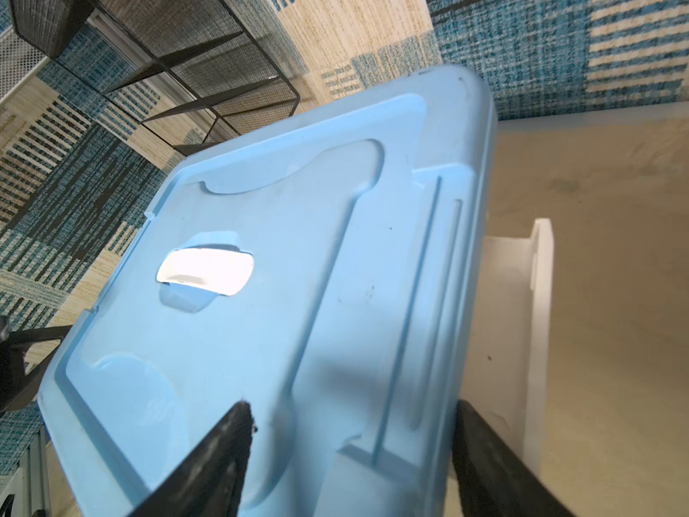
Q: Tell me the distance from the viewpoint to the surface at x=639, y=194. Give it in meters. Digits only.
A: 0.23
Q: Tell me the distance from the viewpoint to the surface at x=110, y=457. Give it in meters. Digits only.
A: 0.15
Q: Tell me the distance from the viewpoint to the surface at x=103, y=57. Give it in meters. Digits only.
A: 0.61
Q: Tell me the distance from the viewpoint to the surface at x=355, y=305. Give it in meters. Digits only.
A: 0.11
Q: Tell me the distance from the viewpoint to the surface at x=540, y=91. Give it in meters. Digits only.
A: 0.32
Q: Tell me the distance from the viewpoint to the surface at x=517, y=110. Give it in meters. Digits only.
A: 0.35
